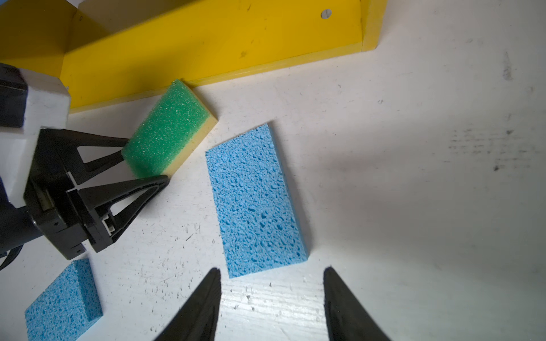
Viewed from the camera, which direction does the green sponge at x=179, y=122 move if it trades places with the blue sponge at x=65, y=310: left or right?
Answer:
left
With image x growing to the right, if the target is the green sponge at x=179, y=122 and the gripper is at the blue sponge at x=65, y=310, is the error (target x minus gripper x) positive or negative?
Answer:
positive
